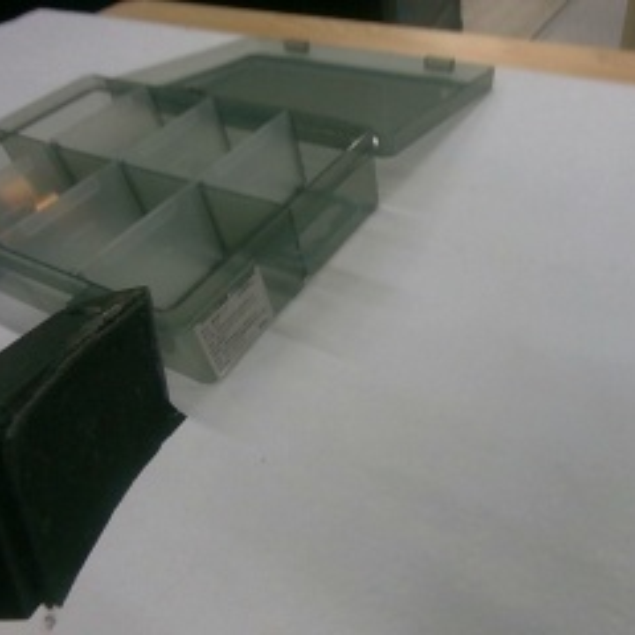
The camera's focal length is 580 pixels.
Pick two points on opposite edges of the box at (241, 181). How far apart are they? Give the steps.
True span: about 28.6 cm
Endpoints: (15, 297), (470, 65)
Span in the image = sqrt((470 - 15)^2 + (297 - 65)^2) = 511 px
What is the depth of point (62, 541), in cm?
6.3
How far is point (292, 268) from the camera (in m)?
0.23
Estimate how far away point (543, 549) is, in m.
0.16
